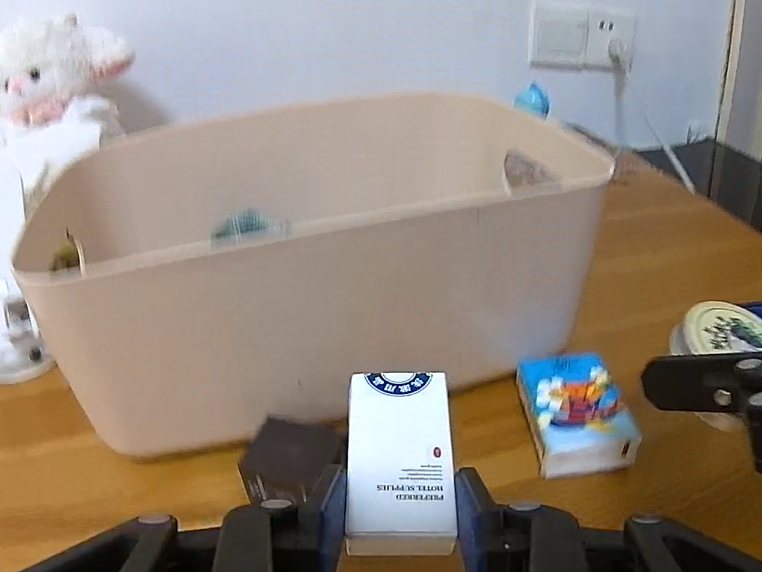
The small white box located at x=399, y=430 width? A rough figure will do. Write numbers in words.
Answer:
Three centimetres.
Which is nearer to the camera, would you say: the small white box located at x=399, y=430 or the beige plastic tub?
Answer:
The small white box.
